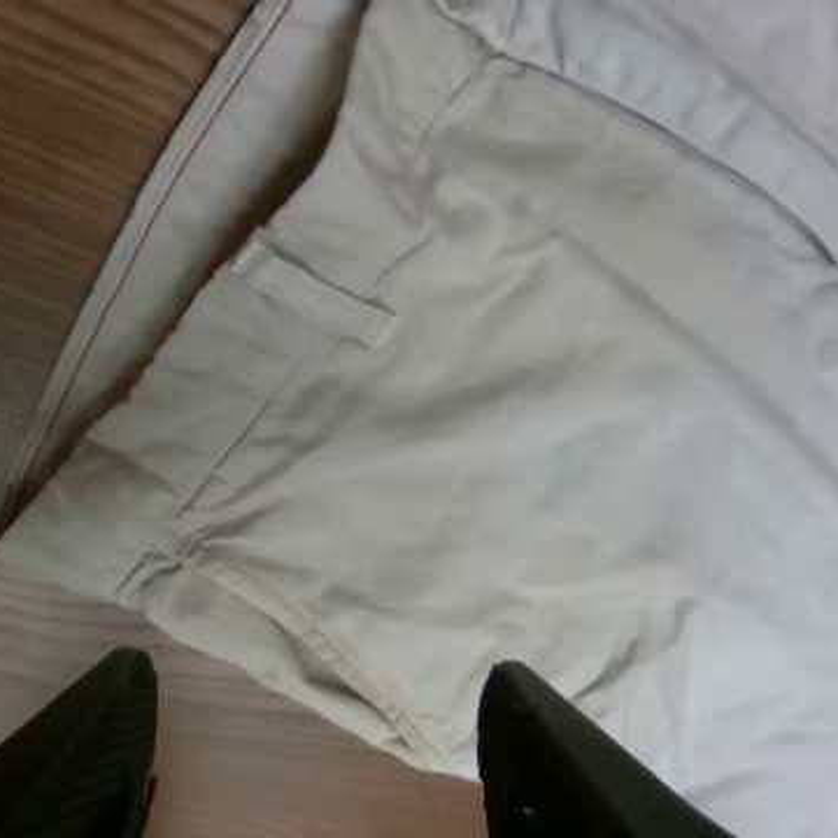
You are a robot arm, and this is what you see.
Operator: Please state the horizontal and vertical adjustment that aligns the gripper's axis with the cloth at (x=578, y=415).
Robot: Move 3.6 in right and 1.7 in down.
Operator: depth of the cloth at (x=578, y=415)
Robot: Maybe 10.5 in.
